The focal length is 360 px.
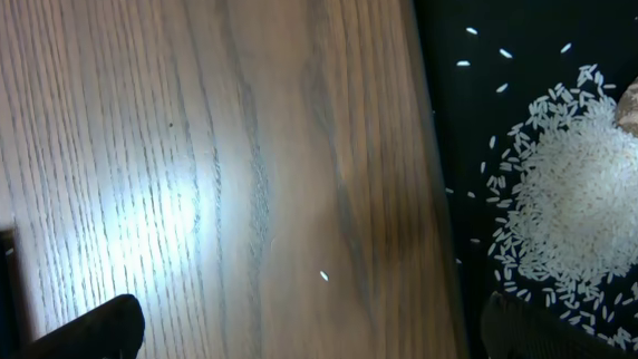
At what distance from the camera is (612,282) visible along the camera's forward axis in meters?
0.199

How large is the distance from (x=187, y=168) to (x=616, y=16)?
0.246 meters

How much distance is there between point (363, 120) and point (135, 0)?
142 millimetres

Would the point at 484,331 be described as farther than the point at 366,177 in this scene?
No

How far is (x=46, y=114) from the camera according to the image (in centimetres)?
20.1

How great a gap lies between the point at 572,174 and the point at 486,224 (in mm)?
53

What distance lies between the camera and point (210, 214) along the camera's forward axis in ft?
0.665

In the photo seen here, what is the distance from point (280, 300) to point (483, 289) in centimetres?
11.3

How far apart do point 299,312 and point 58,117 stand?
17.5cm

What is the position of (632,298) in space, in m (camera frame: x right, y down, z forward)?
(0.174, 0.066, 0.200)

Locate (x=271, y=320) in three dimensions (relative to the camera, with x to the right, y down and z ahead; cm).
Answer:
(-2.7, 8.1, 20.5)

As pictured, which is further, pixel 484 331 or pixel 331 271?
pixel 331 271

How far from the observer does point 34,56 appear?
200mm

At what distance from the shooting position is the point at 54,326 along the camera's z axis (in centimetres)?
20.6

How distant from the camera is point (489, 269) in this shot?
0.200 m

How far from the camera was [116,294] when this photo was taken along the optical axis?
205 mm

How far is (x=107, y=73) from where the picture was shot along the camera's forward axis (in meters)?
0.200

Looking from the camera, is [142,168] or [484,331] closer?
[484,331]

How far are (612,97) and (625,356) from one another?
18.5 cm

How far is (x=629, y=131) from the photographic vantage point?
0.188 m

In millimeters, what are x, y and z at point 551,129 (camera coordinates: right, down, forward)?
(125, -27, 196)
